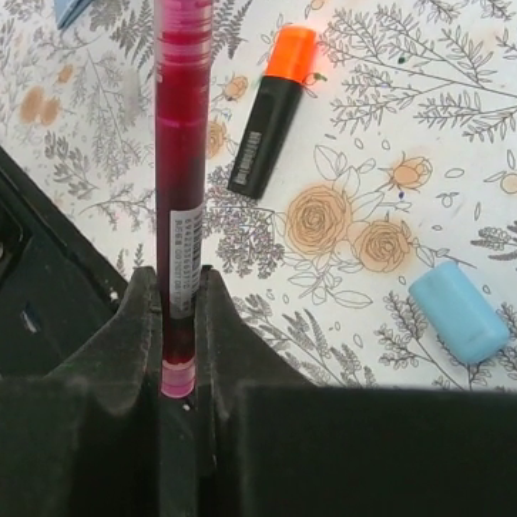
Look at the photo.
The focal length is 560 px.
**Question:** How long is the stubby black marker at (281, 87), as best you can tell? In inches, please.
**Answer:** approx. 4.1 in

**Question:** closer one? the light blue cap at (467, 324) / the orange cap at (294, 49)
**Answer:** the light blue cap

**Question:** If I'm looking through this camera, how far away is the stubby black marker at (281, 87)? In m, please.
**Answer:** approx. 0.330 m

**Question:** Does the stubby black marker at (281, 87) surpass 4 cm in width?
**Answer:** no

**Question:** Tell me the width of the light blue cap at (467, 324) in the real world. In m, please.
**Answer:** approx. 0.023 m

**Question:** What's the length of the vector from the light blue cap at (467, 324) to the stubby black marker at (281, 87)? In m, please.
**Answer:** approx. 0.168 m

